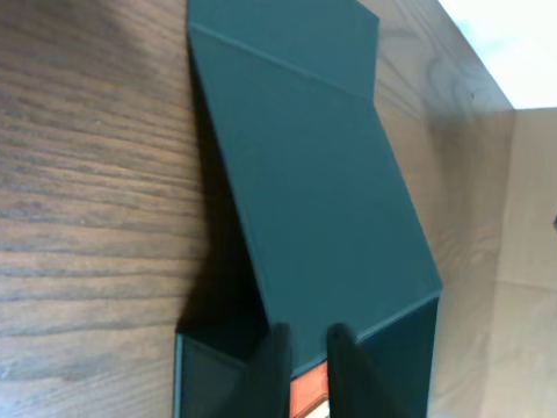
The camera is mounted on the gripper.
depth order pixel [165, 16] vs pixel [24, 149] - farther: pixel [165, 16]
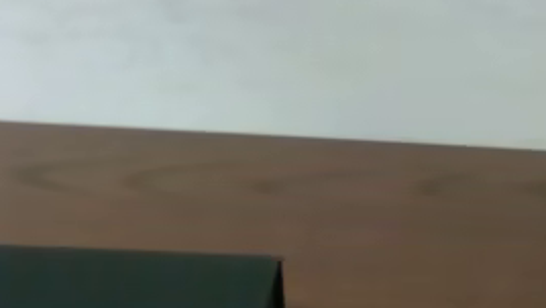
depth order pixel [371, 72] vs pixel [66, 262] - farther: pixel [371, 72]
